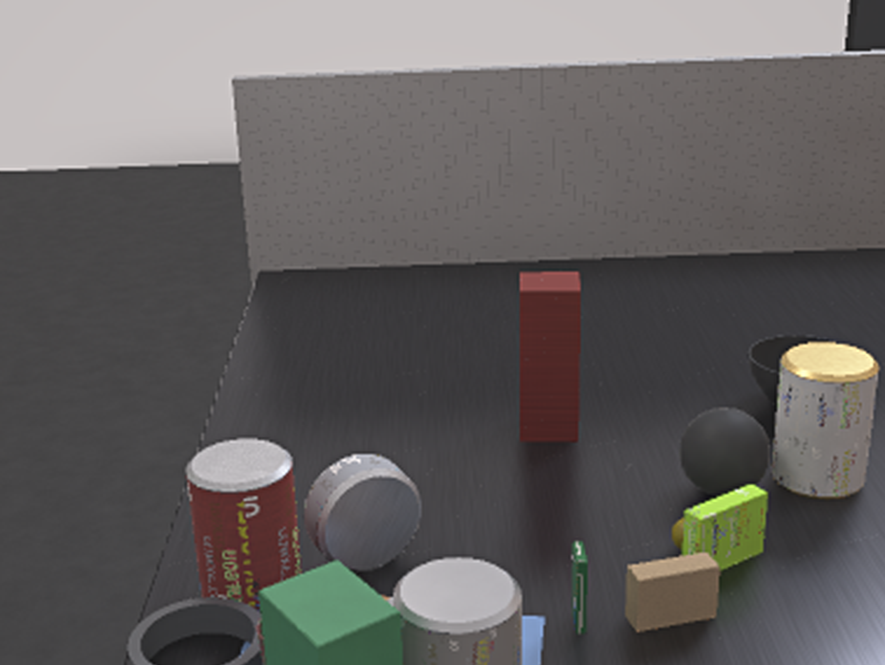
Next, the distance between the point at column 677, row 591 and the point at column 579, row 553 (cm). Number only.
7.3

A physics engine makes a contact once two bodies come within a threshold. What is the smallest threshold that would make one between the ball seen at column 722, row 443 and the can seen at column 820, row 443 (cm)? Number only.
1.1

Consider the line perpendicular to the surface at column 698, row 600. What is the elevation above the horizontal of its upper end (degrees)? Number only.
0

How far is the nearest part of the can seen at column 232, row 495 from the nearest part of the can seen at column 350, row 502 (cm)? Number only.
1.2

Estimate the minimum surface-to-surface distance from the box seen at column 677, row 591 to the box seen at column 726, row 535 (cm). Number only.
2.7

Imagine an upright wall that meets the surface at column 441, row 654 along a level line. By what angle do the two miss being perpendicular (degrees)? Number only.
90

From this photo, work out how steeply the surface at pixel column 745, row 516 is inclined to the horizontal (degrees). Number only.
89

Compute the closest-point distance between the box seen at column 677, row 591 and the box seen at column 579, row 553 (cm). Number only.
3.0

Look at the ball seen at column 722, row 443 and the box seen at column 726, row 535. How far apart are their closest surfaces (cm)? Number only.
4.6

